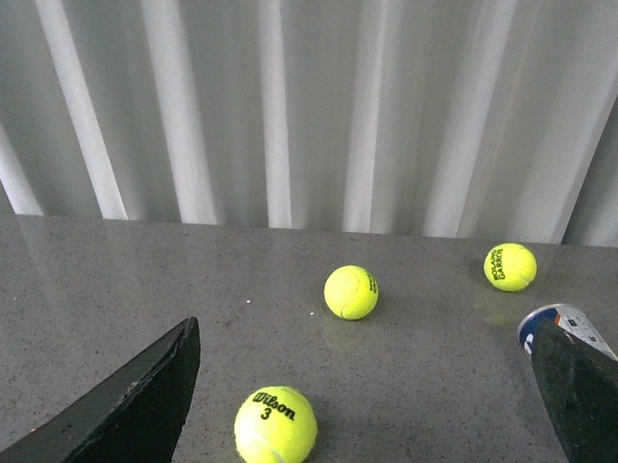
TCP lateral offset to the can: Right by 0.232 m.
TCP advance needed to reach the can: 0.237 m.
